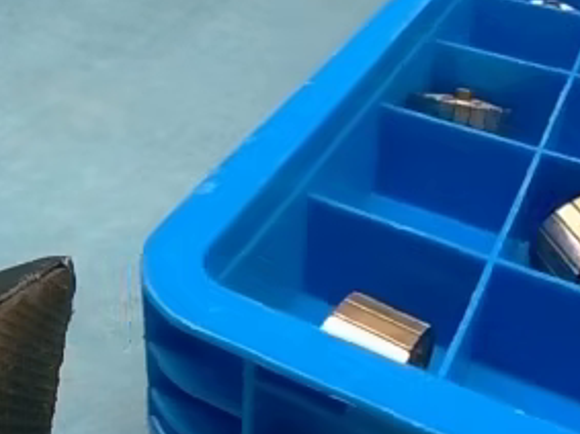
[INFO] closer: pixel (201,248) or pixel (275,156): pixel (201,248)
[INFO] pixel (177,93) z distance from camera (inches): 14
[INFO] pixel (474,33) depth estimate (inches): 14
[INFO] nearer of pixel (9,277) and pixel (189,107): pixel (9,277)
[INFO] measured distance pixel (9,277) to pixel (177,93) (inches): 10
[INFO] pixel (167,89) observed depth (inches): 14
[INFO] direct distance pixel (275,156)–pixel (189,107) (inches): 6
